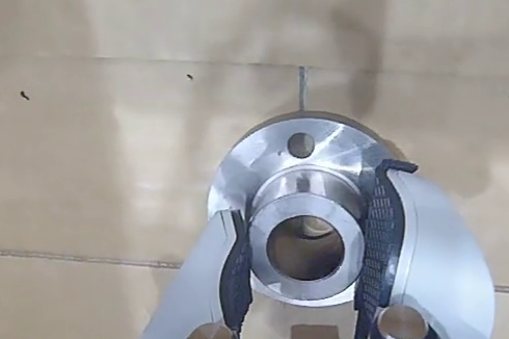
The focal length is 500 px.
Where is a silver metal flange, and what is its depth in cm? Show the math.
Pixel: (298, 177)
Endpoints: (266, 293), (318, 113)
Apparent size = √((318 − 266)² + (293 − 113)²) = 187 px
Actual size ≈ 4.6 cm
Depth = focal length × actual size ÷ apparent size = 500 × 4.6 ÷ 187 = 12.3 cm
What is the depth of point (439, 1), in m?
0.11
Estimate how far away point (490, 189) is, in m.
0.13
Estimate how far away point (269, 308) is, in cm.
16.2
